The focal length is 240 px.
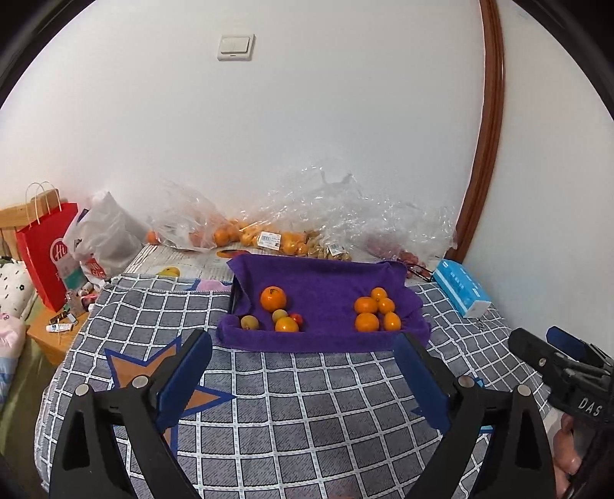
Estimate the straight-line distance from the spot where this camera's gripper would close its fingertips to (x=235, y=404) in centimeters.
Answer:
18.3

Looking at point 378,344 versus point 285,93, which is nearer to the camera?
point 378,344

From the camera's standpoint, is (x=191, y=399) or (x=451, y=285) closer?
(x=191, y=399)

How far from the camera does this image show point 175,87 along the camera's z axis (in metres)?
0.404

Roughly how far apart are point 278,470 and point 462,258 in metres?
0.841

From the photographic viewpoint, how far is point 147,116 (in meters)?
0.426

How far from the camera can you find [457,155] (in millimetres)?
575

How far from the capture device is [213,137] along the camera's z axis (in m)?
0.495

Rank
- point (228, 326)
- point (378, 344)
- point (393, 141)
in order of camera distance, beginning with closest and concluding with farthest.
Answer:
point (228, 326)
point (378, 344)
point (393, 141)

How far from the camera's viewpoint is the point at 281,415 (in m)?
0.235

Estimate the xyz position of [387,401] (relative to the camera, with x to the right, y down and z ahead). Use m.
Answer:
(0.113, 0.179, 0.265)

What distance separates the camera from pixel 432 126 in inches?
20.71

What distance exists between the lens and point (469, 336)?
37.8cm

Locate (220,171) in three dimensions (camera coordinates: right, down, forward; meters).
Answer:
(-0.213, -0.246, 0.545)

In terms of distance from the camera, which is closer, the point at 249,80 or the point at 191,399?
the point at 191,399

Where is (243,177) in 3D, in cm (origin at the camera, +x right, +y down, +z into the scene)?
(-15.2, -23.2, 56.2)

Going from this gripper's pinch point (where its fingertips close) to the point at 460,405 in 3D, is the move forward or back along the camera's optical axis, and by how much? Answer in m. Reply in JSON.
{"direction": "back", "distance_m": 0.075}

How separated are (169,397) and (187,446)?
20.3 centimetres

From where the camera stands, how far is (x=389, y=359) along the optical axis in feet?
1.099

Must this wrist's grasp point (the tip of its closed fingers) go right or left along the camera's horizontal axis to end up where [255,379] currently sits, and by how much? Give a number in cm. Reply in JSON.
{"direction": "left", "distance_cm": 6.1}

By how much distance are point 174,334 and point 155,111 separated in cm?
55.5

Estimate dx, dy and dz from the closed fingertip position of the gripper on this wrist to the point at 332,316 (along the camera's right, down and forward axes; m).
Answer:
(0.050, 0.049, 0.269)

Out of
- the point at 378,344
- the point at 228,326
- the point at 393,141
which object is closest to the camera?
the point at 228,326

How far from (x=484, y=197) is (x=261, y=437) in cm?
86.4

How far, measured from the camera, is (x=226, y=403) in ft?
0.769

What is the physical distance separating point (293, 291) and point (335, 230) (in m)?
0.198

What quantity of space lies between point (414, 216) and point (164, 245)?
0.591 meters
